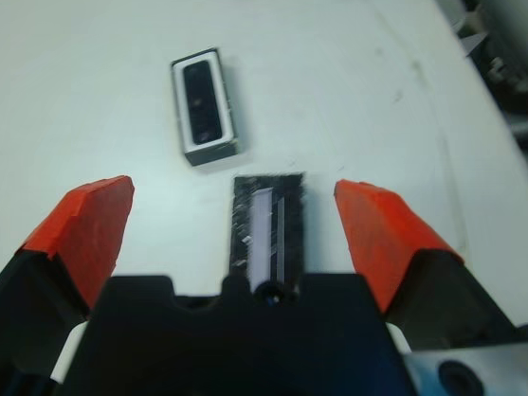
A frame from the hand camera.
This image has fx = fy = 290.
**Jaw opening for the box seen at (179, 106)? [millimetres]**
47 millimetres

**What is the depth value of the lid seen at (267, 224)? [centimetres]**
19.9 centimetres

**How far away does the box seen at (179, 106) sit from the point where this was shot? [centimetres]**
25.9 centimetres

